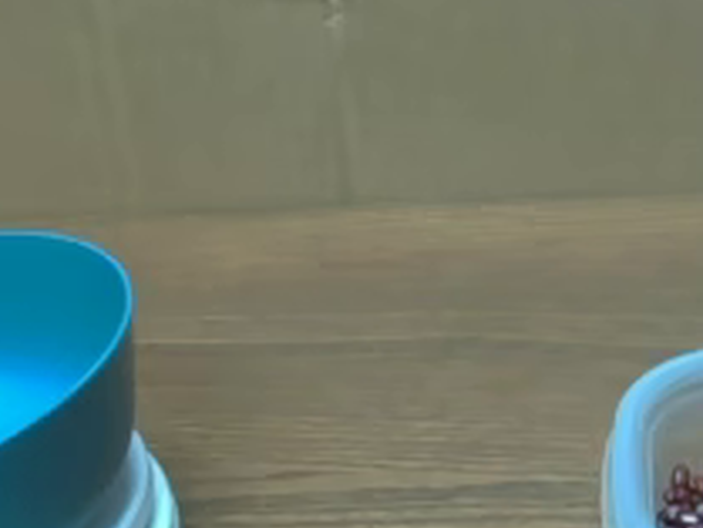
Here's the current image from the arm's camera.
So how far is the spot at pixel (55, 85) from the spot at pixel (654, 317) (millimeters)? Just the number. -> 384
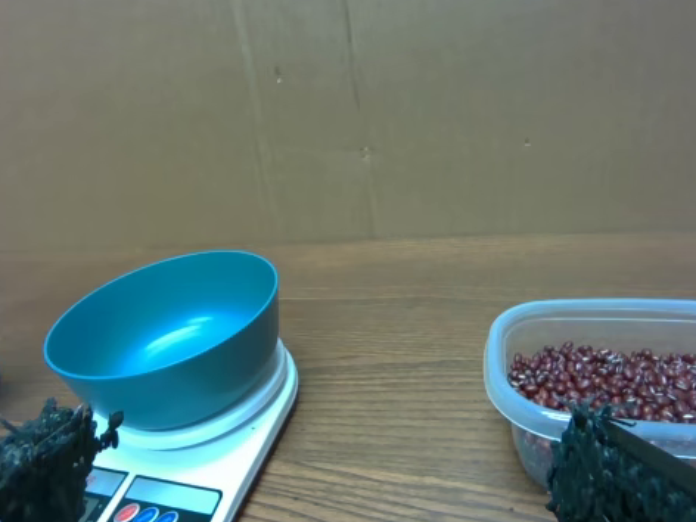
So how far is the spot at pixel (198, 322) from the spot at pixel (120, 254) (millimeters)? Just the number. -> 413
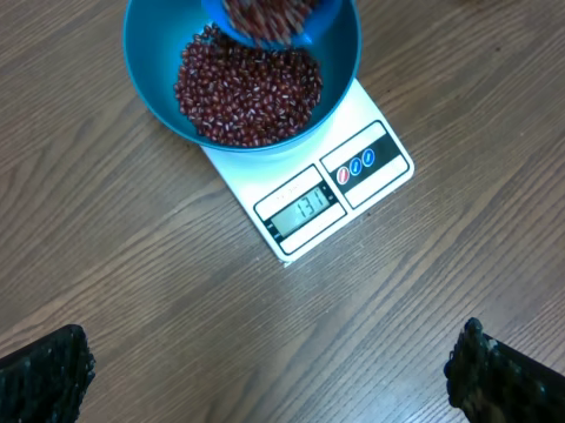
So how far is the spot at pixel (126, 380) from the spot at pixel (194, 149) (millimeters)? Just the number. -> 220
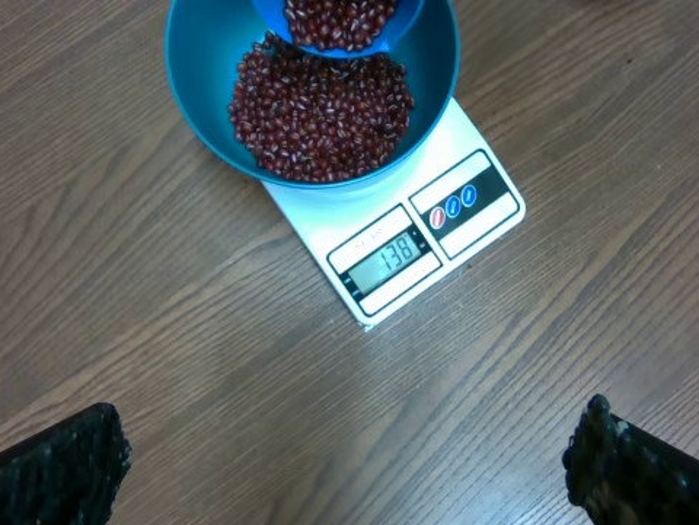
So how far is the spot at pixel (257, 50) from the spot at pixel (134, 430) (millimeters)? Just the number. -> 286
